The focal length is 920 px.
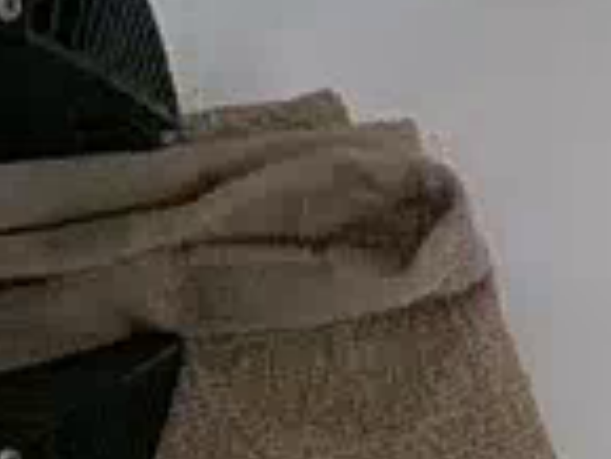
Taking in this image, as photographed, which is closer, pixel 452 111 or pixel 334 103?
pixel 334 103

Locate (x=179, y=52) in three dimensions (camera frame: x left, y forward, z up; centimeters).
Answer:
(3.7, 29.2, 5.4)

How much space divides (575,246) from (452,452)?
0.336ft

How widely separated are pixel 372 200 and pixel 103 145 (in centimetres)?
6.9

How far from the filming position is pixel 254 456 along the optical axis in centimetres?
22.3

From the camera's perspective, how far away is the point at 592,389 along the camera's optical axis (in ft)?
0.903

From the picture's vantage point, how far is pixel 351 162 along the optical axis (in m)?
0.247

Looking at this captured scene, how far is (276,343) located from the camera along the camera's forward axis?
0.778 feet

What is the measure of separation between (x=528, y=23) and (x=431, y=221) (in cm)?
13.4

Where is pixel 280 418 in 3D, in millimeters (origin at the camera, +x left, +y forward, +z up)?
(5, 229, -46)

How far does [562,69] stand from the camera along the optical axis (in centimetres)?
34.3

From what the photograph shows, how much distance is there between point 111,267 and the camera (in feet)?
0.741

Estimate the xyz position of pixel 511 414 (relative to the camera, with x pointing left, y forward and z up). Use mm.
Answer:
(-55, 239, -50)

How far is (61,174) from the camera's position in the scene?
22.3 cm

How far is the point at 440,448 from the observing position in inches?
9.13

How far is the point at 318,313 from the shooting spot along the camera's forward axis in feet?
0.782

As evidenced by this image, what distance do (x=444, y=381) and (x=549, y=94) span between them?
0.142 m

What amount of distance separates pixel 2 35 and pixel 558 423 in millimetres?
180

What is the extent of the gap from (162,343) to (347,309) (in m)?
0.051
